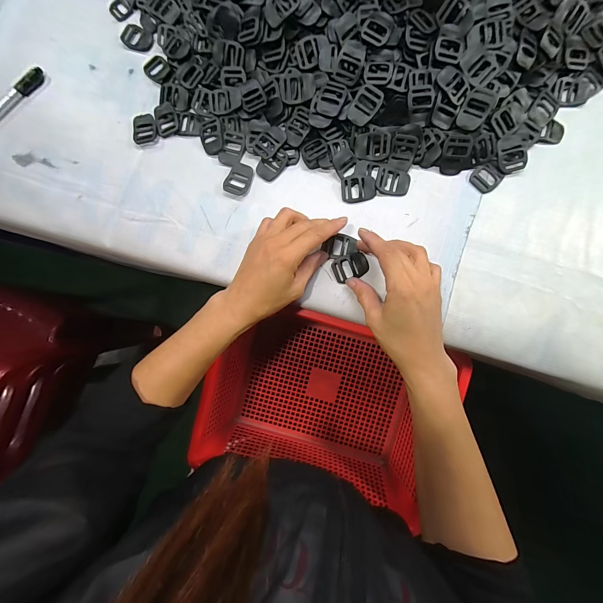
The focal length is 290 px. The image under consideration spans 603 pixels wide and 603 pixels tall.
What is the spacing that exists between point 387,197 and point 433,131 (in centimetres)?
8.3

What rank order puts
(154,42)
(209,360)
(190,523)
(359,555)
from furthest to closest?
(154,42), (209,360), (359,555), (190,523)

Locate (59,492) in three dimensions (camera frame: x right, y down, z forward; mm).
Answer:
(-169, 133, 200)

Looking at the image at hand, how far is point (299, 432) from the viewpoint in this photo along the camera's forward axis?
456 millimetres

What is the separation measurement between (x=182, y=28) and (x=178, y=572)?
0.54 metres

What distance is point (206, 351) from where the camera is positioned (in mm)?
272

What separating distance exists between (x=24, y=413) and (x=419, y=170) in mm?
784

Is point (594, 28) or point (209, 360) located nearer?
point (209, 360)

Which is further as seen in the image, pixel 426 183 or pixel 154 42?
pixel 154 42

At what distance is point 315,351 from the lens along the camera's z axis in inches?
17.48

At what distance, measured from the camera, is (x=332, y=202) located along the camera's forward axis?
328 millimetres

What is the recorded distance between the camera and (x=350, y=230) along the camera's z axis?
319 mm

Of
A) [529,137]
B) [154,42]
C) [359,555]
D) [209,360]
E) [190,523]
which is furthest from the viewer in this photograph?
[154,42]

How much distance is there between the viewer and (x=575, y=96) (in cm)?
32.5

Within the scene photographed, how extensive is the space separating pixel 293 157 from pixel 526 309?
0.31 metres

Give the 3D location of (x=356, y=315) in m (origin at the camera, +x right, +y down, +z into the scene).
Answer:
(0.061, 0.015, 0.313)

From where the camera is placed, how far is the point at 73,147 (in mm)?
362

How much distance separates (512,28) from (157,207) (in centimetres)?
43.6

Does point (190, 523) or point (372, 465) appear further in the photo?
point (372, 465)

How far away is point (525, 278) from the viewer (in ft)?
1.00

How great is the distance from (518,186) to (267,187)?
0.28m

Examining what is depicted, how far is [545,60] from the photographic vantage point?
1.028ft

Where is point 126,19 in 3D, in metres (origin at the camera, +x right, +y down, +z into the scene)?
(-0.230, -0.372, 0.376)
